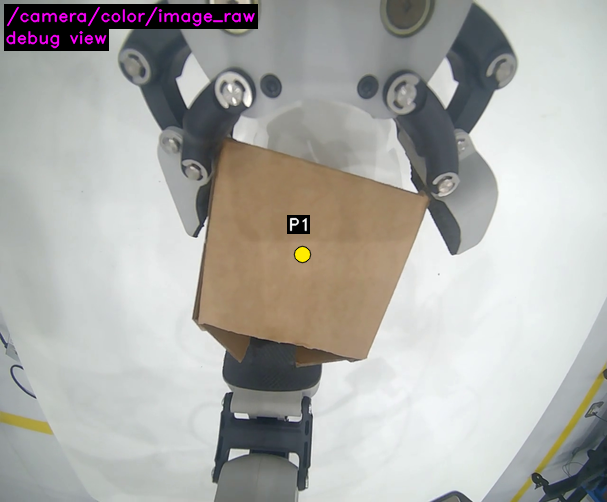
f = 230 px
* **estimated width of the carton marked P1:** 8.3 cm
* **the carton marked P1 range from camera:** 9.0 cm
